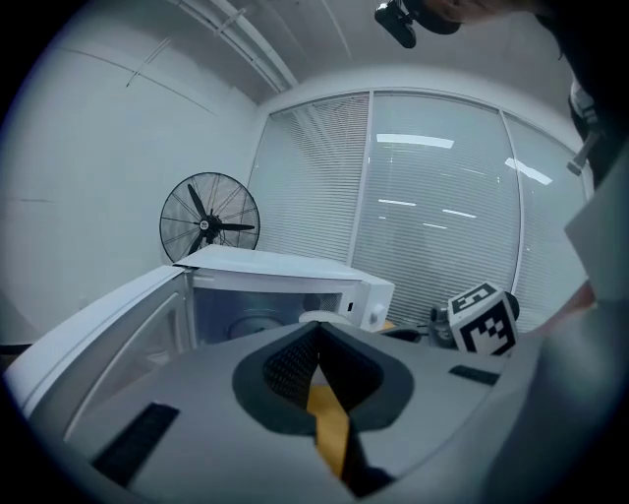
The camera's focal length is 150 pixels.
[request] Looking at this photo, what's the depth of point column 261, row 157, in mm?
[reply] It's about 1299 mm away.
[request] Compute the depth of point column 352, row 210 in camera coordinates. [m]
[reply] Estimated at 0.915 m.
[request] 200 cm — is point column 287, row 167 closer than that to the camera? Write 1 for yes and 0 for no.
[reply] 1
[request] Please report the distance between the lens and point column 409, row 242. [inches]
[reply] 30.3 in from the camera.
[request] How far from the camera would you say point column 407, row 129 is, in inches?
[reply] About 29.6 in from the camera.
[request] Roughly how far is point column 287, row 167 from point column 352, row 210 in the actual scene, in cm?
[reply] 69.3 cm or so.
